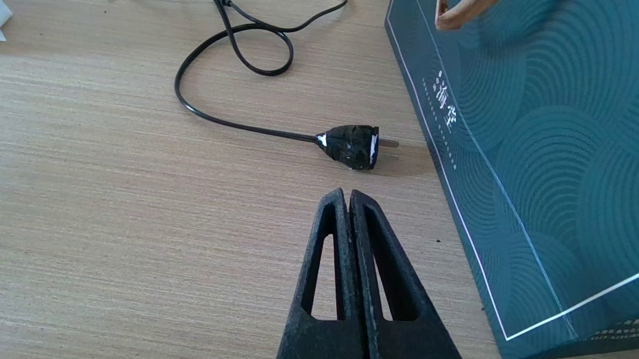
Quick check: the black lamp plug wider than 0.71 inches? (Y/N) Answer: Y.
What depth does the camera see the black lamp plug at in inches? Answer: 9.9 inches.
